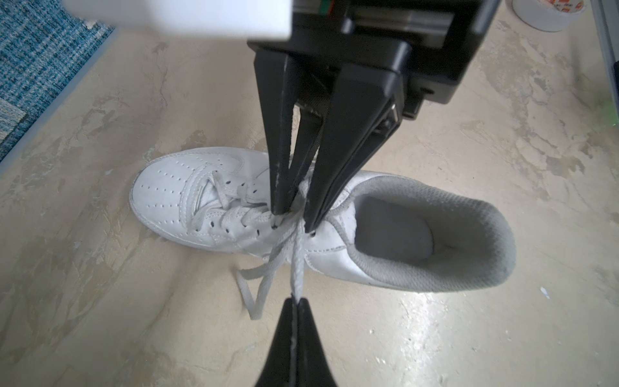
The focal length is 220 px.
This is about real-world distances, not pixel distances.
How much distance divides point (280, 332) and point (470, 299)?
9.33 inches

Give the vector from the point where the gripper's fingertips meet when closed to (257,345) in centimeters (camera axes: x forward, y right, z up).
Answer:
(10.4, -3.6, -8.5)

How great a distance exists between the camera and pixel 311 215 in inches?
4.52

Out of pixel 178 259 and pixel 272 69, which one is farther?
pixel 178 259

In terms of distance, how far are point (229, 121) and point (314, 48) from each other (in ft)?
0.697

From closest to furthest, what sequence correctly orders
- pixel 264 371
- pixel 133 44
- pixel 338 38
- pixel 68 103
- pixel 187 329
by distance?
pixel 264 371 < pixel 338 38 < pixel 187 329 < pixel 68 103 < pixel 133 44

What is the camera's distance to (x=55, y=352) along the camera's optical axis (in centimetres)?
19.3

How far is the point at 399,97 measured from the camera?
9.4 centimetres

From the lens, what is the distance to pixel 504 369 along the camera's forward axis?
0.197 m

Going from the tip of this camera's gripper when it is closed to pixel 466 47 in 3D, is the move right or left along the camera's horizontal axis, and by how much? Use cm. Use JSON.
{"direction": "right", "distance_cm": 5.6}

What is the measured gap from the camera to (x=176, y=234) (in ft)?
0.626

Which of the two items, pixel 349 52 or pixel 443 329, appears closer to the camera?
pixel 349 52

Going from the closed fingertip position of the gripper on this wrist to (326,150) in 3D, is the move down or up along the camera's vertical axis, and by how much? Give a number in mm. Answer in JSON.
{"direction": "up", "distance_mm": 66}

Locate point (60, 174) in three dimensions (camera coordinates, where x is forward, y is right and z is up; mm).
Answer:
(247, -271, 13)

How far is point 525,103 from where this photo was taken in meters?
0.297

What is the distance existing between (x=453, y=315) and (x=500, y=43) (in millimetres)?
385

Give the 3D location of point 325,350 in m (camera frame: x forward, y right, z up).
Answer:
(0.198, 0.026, -0.140)

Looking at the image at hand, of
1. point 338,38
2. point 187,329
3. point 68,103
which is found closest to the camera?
point 338,38

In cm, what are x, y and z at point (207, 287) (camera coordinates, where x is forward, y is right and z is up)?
(21.3, -8.8, -9.2)

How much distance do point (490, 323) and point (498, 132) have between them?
8.52 inches

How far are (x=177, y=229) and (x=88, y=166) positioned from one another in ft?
0.543

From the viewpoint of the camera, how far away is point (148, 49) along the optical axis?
311mm

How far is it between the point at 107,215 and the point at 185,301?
0.124 metres

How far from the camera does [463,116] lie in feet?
0.945

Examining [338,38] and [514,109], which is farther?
[514,109]

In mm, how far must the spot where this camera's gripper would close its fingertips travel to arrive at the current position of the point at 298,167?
75

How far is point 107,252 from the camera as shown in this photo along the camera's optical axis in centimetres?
22.1
